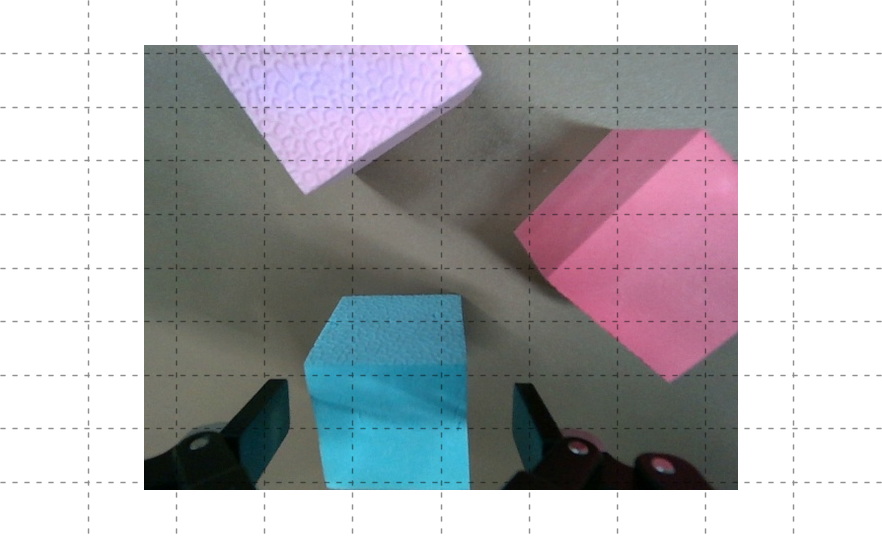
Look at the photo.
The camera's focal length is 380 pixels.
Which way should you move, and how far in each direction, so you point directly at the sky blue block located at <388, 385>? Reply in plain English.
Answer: 0.3 cm to the left and 1.9 cm up in the tool frame.
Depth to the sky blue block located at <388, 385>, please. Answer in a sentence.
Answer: The sky blue block located at <388, 385> sits about 13.5 cm away.
